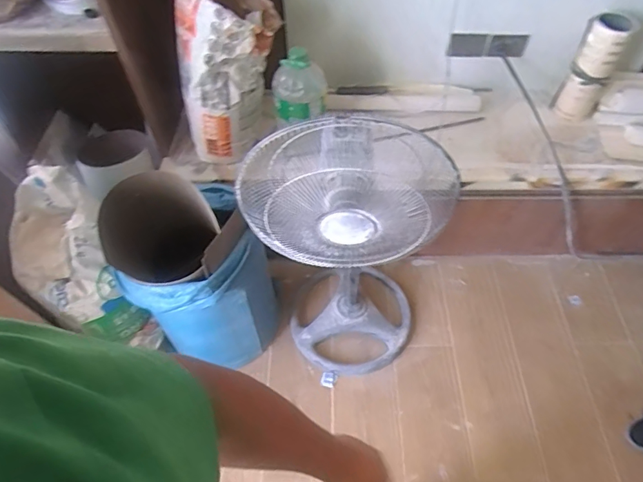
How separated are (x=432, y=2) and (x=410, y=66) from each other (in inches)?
8.02

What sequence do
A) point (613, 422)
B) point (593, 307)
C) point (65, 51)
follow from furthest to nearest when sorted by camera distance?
point (593, 307) → point (613, 422) → point (65, 51)

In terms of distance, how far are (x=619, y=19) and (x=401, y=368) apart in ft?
3.775

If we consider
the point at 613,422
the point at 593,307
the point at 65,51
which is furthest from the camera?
the point at 593,307

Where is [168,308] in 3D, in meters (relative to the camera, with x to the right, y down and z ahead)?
(-0.345, 0.153, 1.029)

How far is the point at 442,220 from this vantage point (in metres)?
0.887

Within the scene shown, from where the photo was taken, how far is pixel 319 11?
130.9cm

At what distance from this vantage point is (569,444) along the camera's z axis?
1.319 meters

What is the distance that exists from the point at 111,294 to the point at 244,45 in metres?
0.698

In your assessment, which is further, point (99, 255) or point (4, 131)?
point (4, 131)

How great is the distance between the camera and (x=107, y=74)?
124.5 cm

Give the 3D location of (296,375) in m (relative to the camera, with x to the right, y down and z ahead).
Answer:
(-0.074, 0.410, 1.374)

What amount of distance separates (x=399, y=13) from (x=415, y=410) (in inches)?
46.18

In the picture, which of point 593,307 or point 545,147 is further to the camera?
point 593,307

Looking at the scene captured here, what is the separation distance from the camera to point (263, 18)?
3.698ft

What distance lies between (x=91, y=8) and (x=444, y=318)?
1347mm

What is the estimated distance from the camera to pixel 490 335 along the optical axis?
145.5 centimetres

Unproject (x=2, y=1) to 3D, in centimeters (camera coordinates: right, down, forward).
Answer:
(-76.3, -57.4, 110.7)

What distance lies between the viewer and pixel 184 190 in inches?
41.08

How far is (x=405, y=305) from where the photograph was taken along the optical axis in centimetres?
148.4

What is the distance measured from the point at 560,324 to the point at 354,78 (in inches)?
41.06

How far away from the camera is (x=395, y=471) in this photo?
122.9 centimetres

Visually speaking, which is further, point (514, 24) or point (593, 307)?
point (593, 307)
